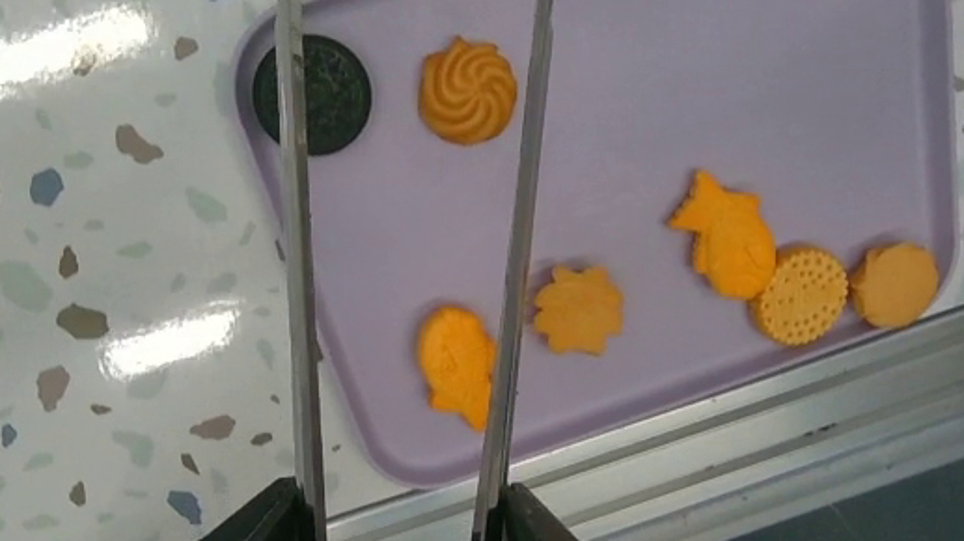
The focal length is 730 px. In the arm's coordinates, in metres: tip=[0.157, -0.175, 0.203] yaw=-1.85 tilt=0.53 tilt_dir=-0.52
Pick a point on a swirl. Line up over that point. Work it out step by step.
Swirl: pixel (468, 83)
Where the gripper would land: (359, 294)
Offset right in the picture ≈ 0.046 m
Offset up in the picture ≈ 0.088 m
Picture right, in the arm's axes = (cos(yaw), sin(yaw)) = (cos(-1.85), sin(-1.85)) = (-0.276, -0.961)
Picture up, in the arm's axes = (-sin(yaw), cos(yaw)) = (0.961, -0.276)
Move = offset right * picture right + offset up * picture up = 0.046 * (-0.276, -0.961) + 0.088 * (0.961, -0.276) = (0.072, -0.068) m
Target = tip + move = (0.157, -0.175) + (0.072, -0.068) = (0.229, -0.243) m
Length of the move = sqrt(0.072^2 + (-0.068)^2) = 0.099 m
Already lined up (within 0.02 m)? 0.099 >= 0.02, so no
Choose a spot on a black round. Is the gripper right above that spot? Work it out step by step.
Black round: pixel (336, 79)
Where the gripper would land: (359, 294)
Offset right in the picture ≈ -0.008 m
Offset up in the picture ≈ 0.089 m
Picture right, in the arm's axes = (cos(yaw), sin(yaw)) = (cos(-1.85), sin(-1.85)) = (-0.276, -0.961)
Picture up, in the arm's axes = (-sin(yaw), cos(yaw)) = (0.961, -0.276)
Move = offset right * picture right + offset up * picture up = -0.008 * (-0.276, -0.961) + 0.089 * (0.961, -0.276) = (0.088, -0.017) m
Target = tip + move = (0.157, -0.175) + (0.088, -0.017) = (0.245, -0.192) m
Length of the move = sqrt(0.088^2 + (-0.017)^2) = 0.090 m
Lined up (within 0.02 m)? 0.090 >= 0.02, so no
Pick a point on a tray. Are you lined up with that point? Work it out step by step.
Tray: pixel (771, 55)
Where the gripper would land: (359, 294)
Offset right in the picture ≈ 0.183 m
Offset up in the picture ≈ 0.103 m
Picture right, in the arm's axes = (cos(yaw), sin(yaw)) = (cos(-1.85), sin(-1.85)) = (-0.276, -0.961)
Picture up, in the arm's axes = (-sin(yaw), cos(yaw)) = (0.961, -0.276)
Move = offset right * picture right + offset up * picture up = 0.183 * (-0.276, -0.961) + 0.103 * (0.961, -0.276) = (0.048, -0.204) m
Target = tip + move = (0.157, -0.175) + (0.048, -0.204) = (0.205, -0.379) m
Length of the move = sqrt(0.048^2 + (-0.204)^2) = 0.210 m
Lined up (within 0.02 m)? 0.210 >= 0.02, so no
